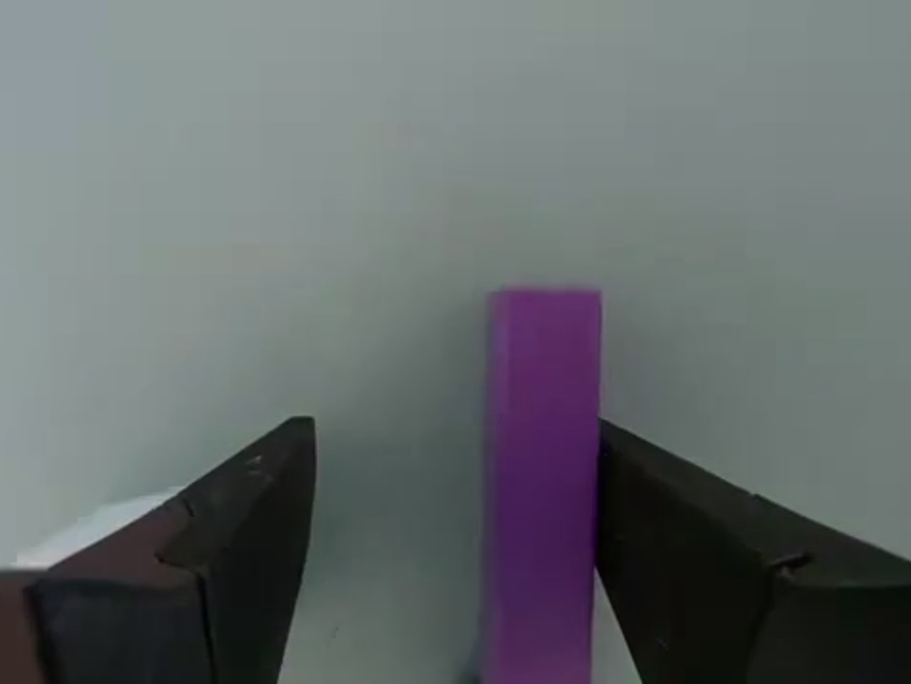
fingertip-to-purple block at (543, 475) distance ... 2 cm
